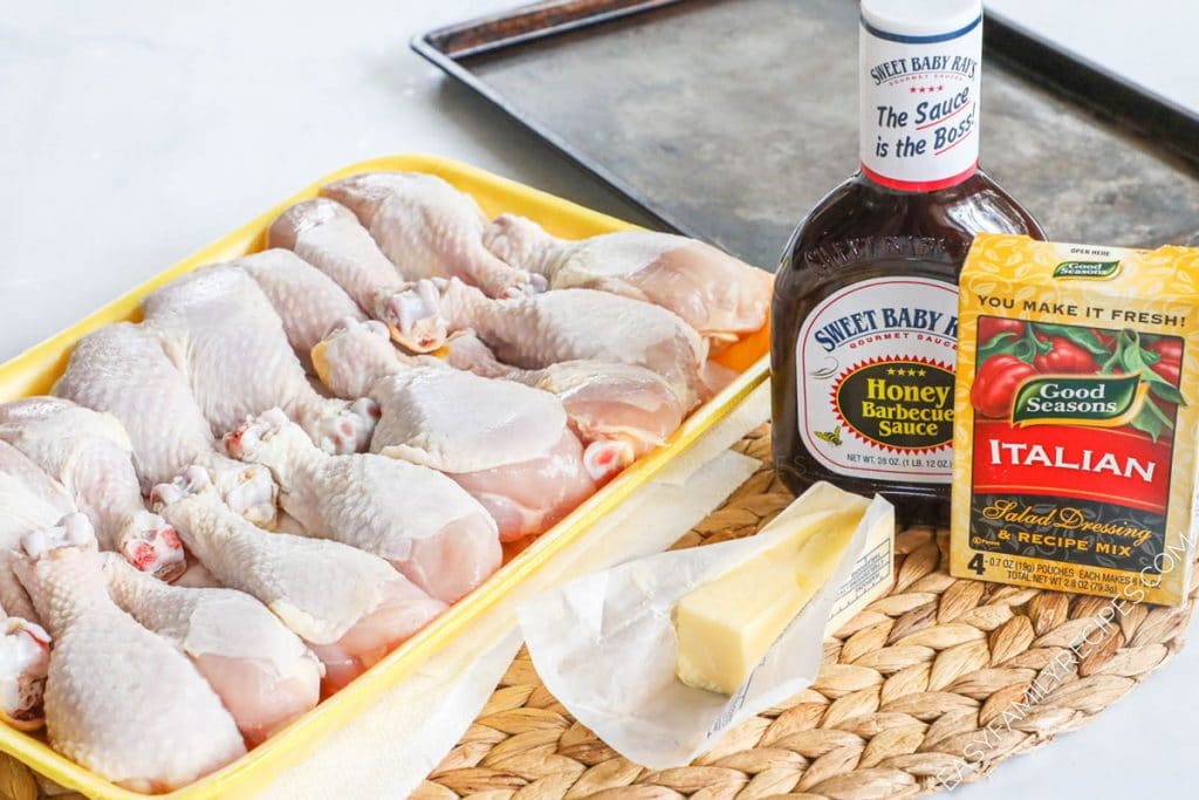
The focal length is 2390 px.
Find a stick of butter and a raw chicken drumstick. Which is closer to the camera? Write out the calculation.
Stick of butter: pixel (780, 587), depth ≈ 88.8 cm
Raw chicken drumstick: pixel (556, 329), depth ≈ 101.7 cm
Compare the depths: 88.8 < 101.7
Answer: stick of butter
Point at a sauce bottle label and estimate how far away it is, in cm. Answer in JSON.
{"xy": [882, 380], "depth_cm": 92.4}
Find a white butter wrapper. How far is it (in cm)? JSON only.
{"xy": [641, 641], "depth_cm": 89.6}
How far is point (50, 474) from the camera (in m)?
0.958
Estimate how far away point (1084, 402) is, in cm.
86.9
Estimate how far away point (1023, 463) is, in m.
0.891
